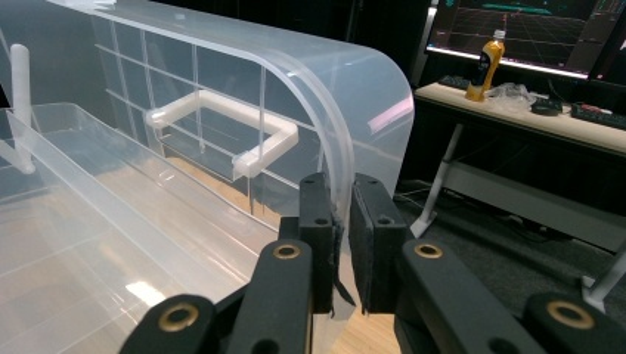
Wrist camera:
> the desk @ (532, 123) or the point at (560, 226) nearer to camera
desk @ (532, 123)
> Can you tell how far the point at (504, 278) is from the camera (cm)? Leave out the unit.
142
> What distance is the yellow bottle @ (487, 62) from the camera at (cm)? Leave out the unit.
106
